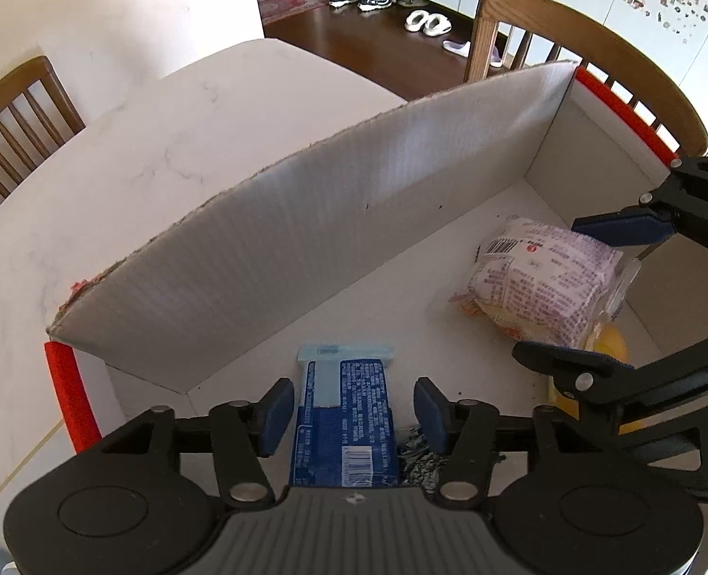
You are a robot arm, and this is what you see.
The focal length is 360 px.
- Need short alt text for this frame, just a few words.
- Gripper over packets in open box
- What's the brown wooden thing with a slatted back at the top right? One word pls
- Chair
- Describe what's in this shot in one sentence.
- Black gripper jaws reach into an open cardboard box holding a few packaged items, on a pale marbled table with wooden chairs nearby.
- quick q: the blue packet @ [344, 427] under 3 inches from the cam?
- Nope.
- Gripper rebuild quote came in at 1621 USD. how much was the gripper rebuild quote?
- 1621 USD
